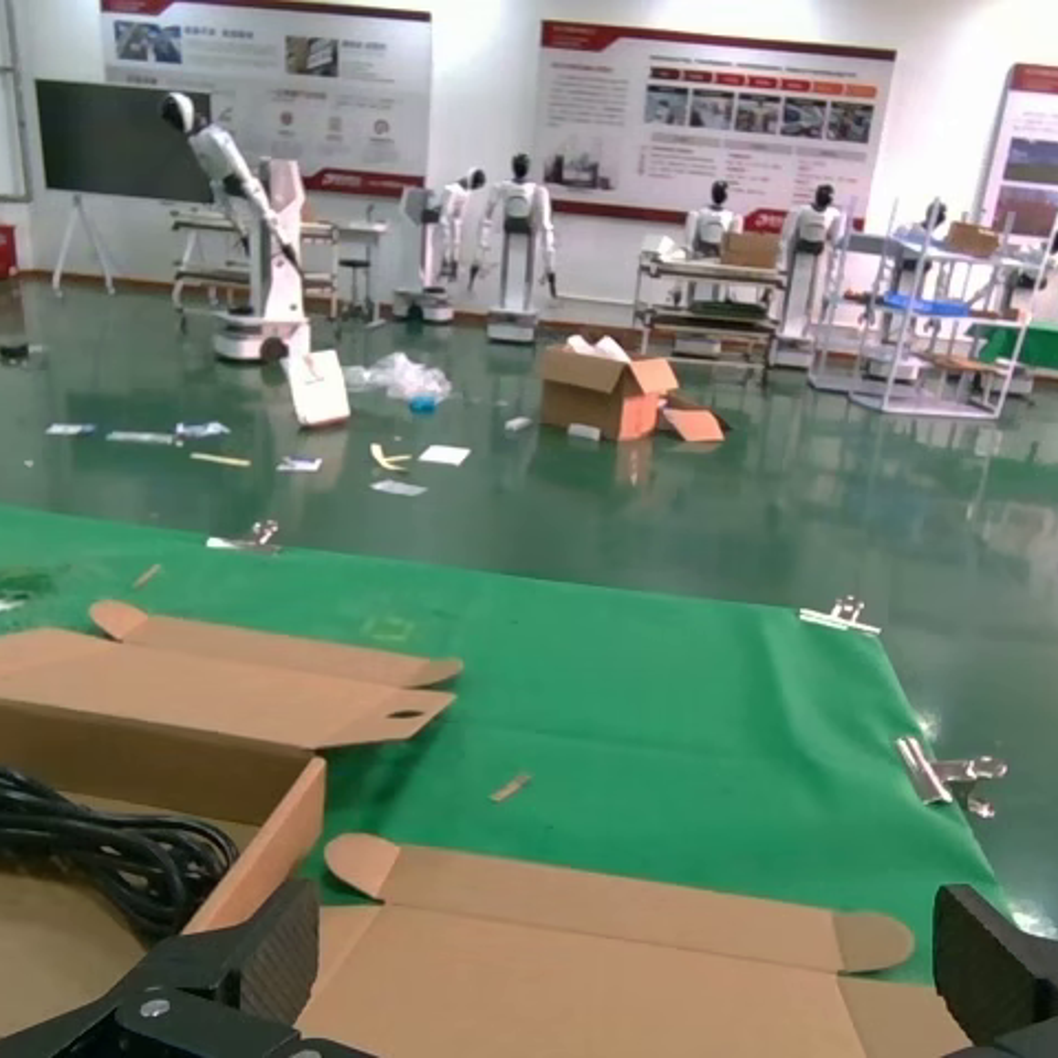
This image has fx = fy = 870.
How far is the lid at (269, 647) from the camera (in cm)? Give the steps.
True size ≈ 29.1 cm
Opposite edges: (94, 617), (450, 678)
Size in the image = √((450 − 94)² + (678 − 617)²) = 361 px
Distance from the camera = focal length × true size / size in the image = 870 × 29.1 / 361 = 70.1 cm
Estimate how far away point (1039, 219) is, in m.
6.036
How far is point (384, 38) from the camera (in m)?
6.120
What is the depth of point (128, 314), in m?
6.135
